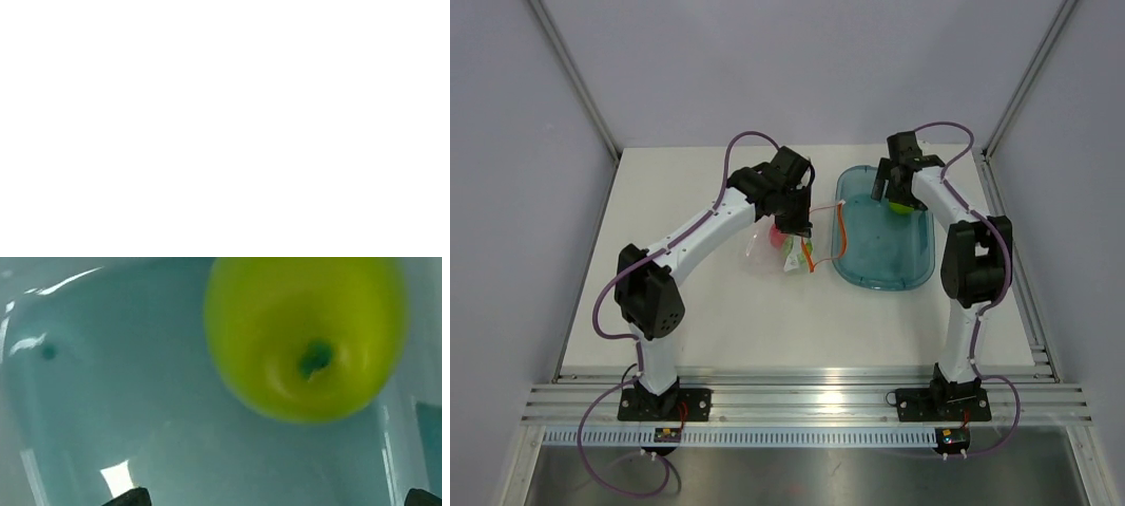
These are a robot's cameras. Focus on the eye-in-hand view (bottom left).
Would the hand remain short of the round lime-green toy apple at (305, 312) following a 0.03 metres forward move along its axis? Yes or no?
yes
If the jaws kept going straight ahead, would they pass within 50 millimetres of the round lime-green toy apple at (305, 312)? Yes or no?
yes
